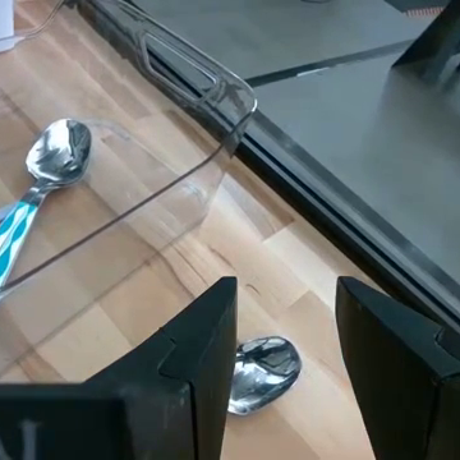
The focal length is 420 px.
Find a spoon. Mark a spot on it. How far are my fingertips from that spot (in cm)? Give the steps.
Where the fingertips would meet: at (297, 296), depth ≈ 10.9 cm
Spoon: at (262, 364), depth ≈ 25.5 cm
Forward = object depth − fingertip depth = 25.5 − 10.9 = 14.6 cm
Right of the fingertips ≈ -0.7 cm
Down from the fingertips ≈ 6.7 cm
Distance = √(forward² + right² + down²) = √(14.6² + (-0.7)² + 6.7²) = 16.1 cm
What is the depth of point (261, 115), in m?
1.97
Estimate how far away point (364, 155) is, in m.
2.00
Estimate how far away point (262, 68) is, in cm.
224.9
